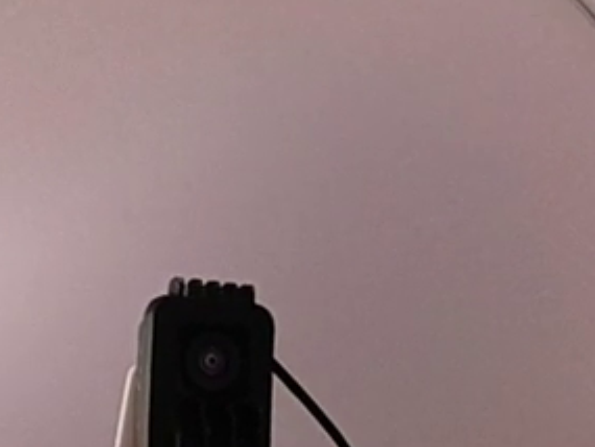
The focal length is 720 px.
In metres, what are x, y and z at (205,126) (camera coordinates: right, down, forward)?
(-0.092, -0.096, 0.710)

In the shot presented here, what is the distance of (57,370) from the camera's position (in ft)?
2.200

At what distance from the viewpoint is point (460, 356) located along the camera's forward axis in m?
0.681

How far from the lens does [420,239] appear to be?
0.698 metres

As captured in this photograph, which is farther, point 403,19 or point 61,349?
point 403,19

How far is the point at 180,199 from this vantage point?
698 mm

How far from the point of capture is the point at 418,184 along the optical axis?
706 millimetres

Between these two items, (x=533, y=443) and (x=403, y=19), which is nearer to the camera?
(x=533, y=443)

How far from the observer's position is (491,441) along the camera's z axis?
66.9 centimetres

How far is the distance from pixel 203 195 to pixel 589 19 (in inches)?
18.20

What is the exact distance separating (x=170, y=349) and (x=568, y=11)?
702 mm

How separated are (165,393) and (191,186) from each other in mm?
526

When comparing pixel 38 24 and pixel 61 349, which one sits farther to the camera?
pixel 38 24

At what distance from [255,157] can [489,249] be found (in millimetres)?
248

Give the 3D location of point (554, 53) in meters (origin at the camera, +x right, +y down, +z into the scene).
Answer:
(0.272, -0.190, 0.734)

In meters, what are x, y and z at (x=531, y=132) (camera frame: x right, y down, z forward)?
(0.240, -0.097, 0.719)

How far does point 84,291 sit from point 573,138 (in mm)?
521

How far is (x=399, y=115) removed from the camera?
2.350 feet

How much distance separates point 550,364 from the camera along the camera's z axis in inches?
26.86

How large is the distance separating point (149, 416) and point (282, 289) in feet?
1.661

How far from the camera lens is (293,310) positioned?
2.245 ft
